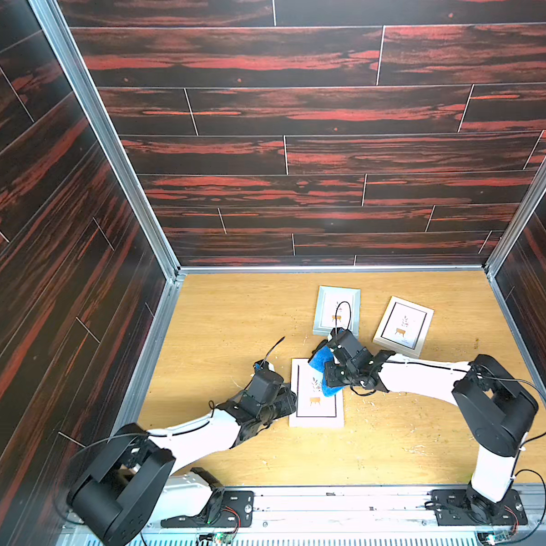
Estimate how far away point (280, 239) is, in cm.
114.9
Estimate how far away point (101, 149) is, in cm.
87.3
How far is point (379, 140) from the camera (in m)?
0.885
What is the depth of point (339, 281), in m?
1.202
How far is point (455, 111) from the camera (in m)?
0.826
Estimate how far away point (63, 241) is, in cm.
73.0
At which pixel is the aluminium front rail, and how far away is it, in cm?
(301, 515), 75.1 cm
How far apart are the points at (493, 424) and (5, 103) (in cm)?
97.5
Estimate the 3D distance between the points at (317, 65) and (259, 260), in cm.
65.1
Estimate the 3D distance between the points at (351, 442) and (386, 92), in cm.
85.9
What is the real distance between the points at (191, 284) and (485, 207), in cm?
103.4
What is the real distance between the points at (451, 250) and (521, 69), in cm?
55.9
